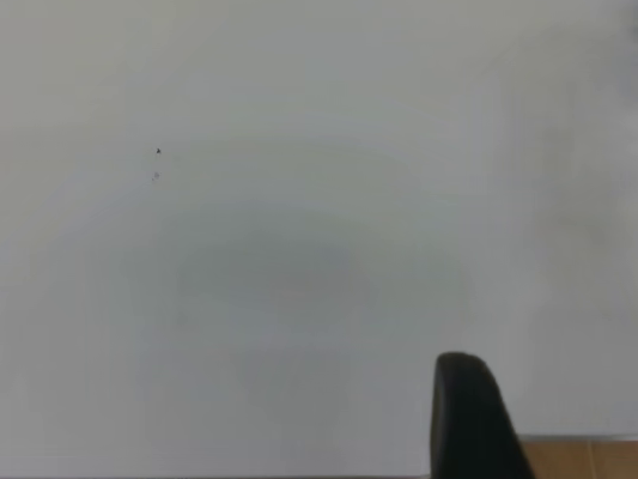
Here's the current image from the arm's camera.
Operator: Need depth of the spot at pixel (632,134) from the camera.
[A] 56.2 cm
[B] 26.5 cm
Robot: A
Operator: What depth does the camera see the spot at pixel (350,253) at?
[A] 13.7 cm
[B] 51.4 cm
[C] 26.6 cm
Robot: B
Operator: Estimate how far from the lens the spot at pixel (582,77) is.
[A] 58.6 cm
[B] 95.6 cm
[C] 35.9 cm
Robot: A
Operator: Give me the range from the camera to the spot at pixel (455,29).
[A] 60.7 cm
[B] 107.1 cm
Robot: A
